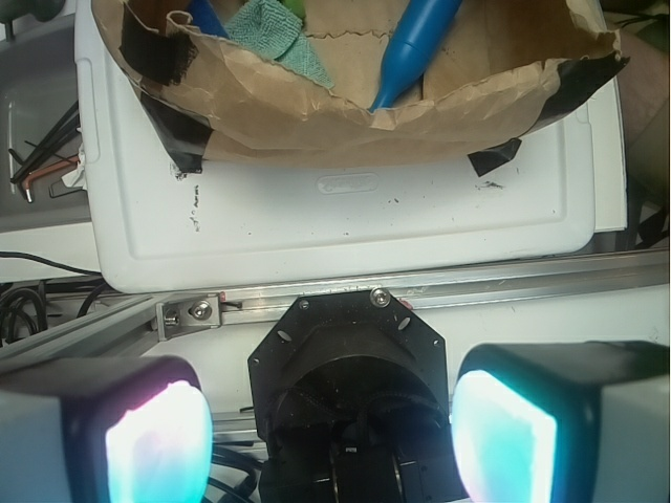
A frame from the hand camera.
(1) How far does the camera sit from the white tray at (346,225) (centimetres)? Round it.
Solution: About 26 centimeters.
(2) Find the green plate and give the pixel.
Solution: There isn't a green plate in this view.
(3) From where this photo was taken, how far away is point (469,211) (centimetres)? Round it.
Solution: Estimated at 26 centimeters.
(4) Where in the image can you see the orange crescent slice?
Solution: The camera can't see the orange crescent slice from here.
